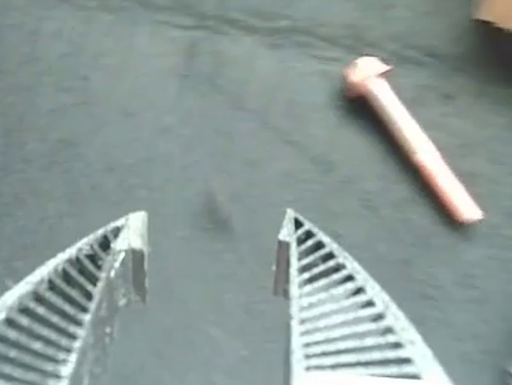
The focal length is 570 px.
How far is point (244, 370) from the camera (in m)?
0.196
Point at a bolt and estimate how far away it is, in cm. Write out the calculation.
Pixel: (411, 139)
Opposite edges: (356, 60), (458, 222)
Size in pixels = √((458 - 356)² + (222 - 60)²) = 191 px
Physical size ≈ 7.3 cm
Distance = focal length × physical size / size in pixels = 570 × 7.3 / 191 = 21.8 cm
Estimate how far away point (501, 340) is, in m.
0.203
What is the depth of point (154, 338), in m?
0.200
